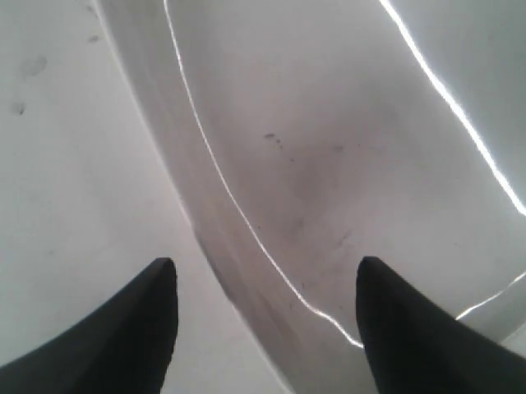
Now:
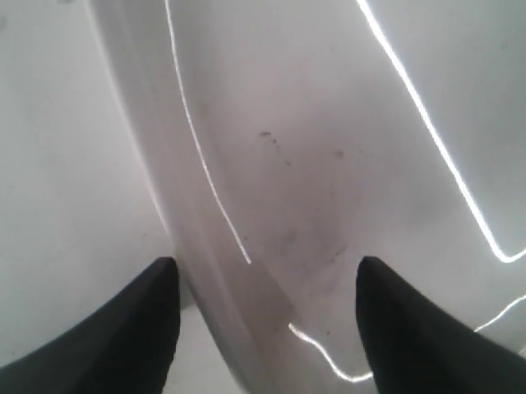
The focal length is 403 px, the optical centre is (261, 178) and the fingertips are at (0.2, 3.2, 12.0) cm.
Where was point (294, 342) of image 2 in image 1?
[309, 316]
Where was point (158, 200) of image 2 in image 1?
[178, 197]
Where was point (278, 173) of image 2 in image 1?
[283, 169]
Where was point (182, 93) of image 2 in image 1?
[191, 99]
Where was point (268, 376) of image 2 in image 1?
[288, 348]
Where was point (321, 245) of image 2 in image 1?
[328, 230]
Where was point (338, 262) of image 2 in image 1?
[345, 245]
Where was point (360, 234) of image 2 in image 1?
[363, 218]
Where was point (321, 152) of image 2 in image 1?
[323, 148]
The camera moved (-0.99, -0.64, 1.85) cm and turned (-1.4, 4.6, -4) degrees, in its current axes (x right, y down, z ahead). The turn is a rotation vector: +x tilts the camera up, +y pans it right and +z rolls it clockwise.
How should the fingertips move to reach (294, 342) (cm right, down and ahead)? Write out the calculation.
In image 1: (309, 316)
Lens distortion: small
Without the rotation = (309, 316) rotated by (1.4, -4.6, 4) degrees = (267, 306)
Shift in y = 306 − 342 = -36 px
Pixels from centre = 306 − 178 = 128 px
Depth = (focal length × move down − pixels from centre × move ahead) / shift = (403 × (-0.64) − 128 × 1.85) / (-36) = (-257.92 − 236.8) / (-36) = -494.72 / (-36) = 13.7 cm
Right of the camera = (x − centre x) × depth / focal length = (294 − 261) × 13.7 / 403 = 1.1 cm
Down from the camera = (y − centre y) × depth / focal length = (342 − 178) × 13.7 / 403 = 5.6 cm
Offset = (right, down, depth) − fingertips = (1.1, 5.6, 13.7) − (0.2, 3.2, 12.0) = (0.9, 2.4, 1.7) cm
Between the fingers? no
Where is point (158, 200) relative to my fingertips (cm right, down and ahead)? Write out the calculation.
In image 1: (178, 197)
Lens distortion: small
Without the rotation = (178, 197) rotated by (1.4, -4.6, 4) degrees = (143, 180)
Shift in y = 180 − 200 = -20 px
Pixels from centre = 180 − 178 = 2 px
Depth = (focal length × move down − pixels from centre × move ahead) / shift = (403 × (-0.64) − 2 × 1.85) / (-20) = (-257.92 − 3.7) / (-20) = -261.62 / (-20) = 13.1 cm
Right of the camera = (x − centre x) × depth / focal length = (158 − 261) × 13.1 / 403 = -3.3 cm
Down from the camera = (y − centre y) × depth / focal length = (200 − 178) × 13.1 / 403 = 0.7 cm
Offset = (right, down, depth) − fingertips = (-3.3, 0.7, 13.1) − (0.2, 3.2, 12.0) = (-3.5, -2.5, 1.1) cm
Between the fingers? no
